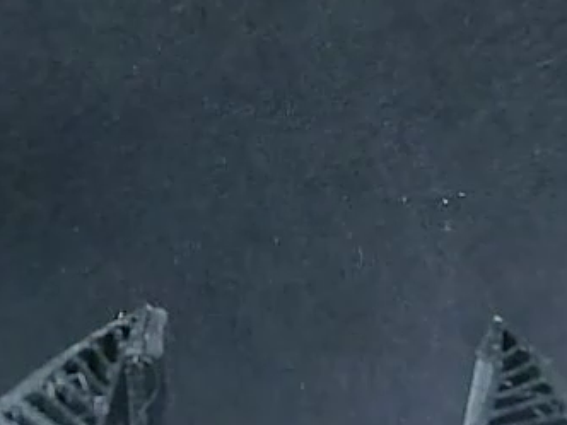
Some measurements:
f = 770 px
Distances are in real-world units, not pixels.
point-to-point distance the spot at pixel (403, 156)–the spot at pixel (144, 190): 85 millimeters.
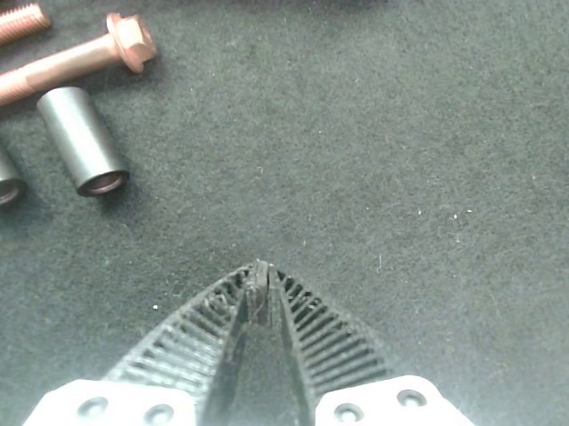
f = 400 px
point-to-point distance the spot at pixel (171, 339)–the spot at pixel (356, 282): 72 millimeters.
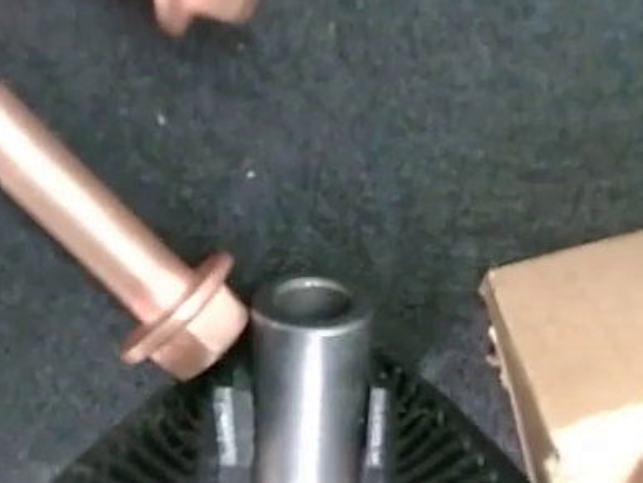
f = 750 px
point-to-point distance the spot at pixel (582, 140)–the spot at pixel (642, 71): 13 millimeters.
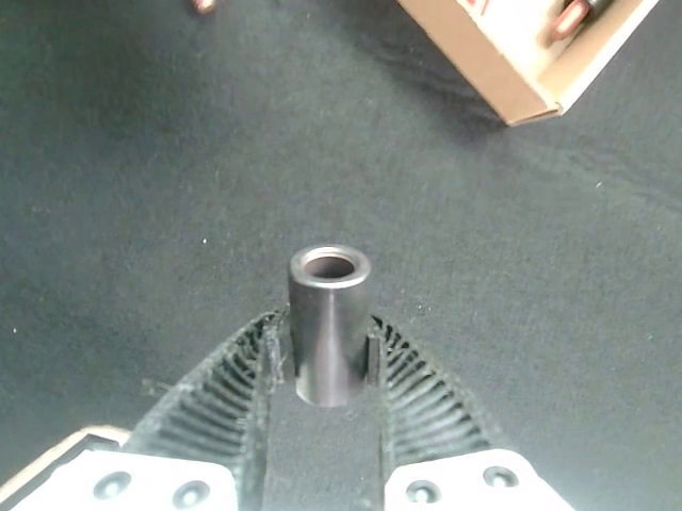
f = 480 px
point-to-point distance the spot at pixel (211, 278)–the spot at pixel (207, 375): 130 millimeters.
